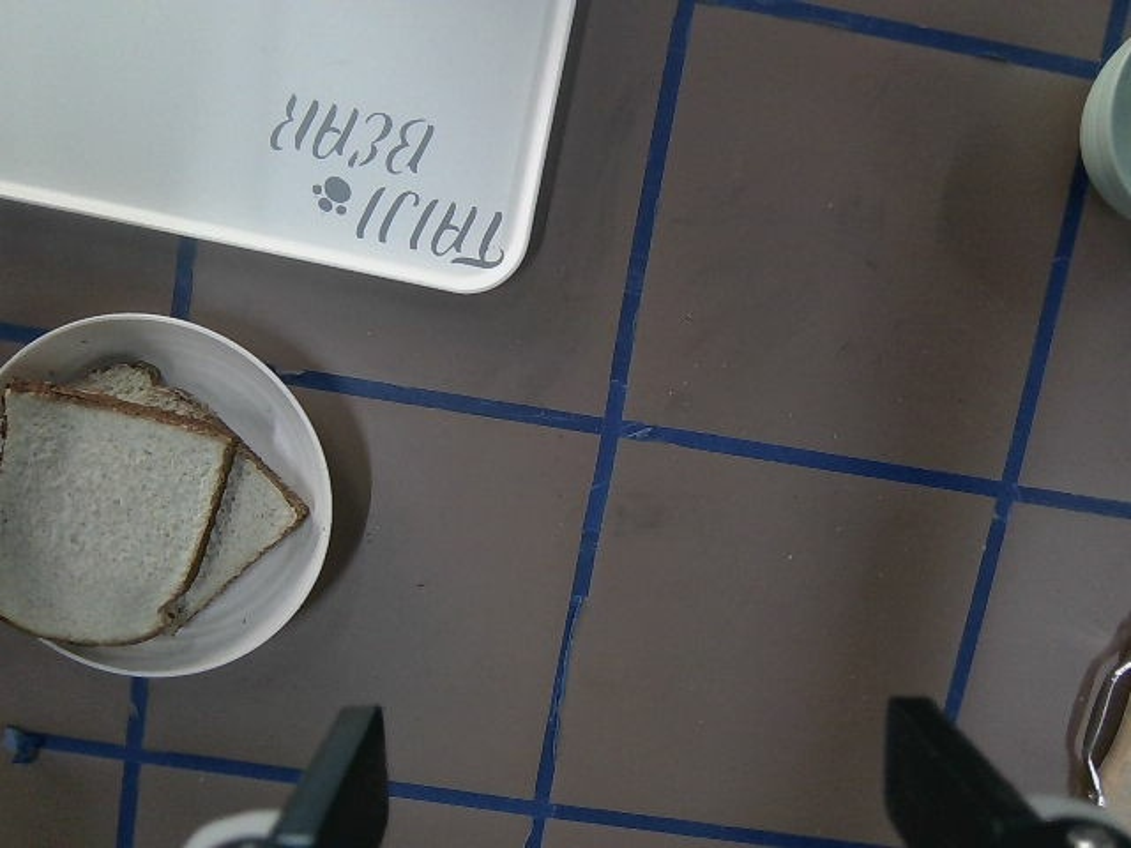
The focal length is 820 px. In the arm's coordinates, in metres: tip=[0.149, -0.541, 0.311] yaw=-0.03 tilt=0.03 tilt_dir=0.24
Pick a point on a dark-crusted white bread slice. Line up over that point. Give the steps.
Dark-crusted white bread slice: at (112, 484)
Spot straight below the gripper: (575, 479)
Offset right in the image ≈ -0.247 m
Offset up in the image ≈ 0.007 m
Image right, in the arm's axes = (cos(yaw), sin(yaw)) = (cos(-0.03), sin(-0.03)) = (1.000, -0.030)
Image up, in the arm's axes = (-sin(yaw), cos(yaw)) = (0.030, 1.000)
Move = offset right × image right + offset up × image up = -0.247 × (1.000, -0.030) + 0.007 × (0.030, 1.000) = (-0.247, 0.014) m
Goal = tip + move = (0.149, -0.541) + (-0.247, 0.014) = (-0.098, -0.527) m
Length of the move = √((-0.247)² + 0.014²) = 0.247 m
Lined up before moving (within 0.02 m)? 0.247 ≥ 0.02, so no
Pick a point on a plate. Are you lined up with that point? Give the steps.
Plate: at (198, 361)
Spot straight below the gripper: (575, 479)
Offset right in the image ≈ -0.204 m
Offset up in the image ≈ 0.071 m
Image right, in the arm's axes = (cos(yaw), sin(yaw)) = (cos(-0.03), sin(-0.03)) = (1.000, -0.030)
Image up, in the arm's axes = (-sin(yaw), cos(yaw)) = (0.030, 1.000)
Move = offset right × image right + offset up × image up = -0.204 × (1.000, -0.030) + 0.071 × (0.030, 1.000) = (-0.202, 0.077) m
Goal = tip + move = (0.149, -0.541) + (-0.202, 0.077) = (-0.053, -0.464) m
Length of the move = √((-0.202)² + 0.077²) = 0.216 m
Lined up (within 0.02 m)? 0.216 ≥ 0.02, so no
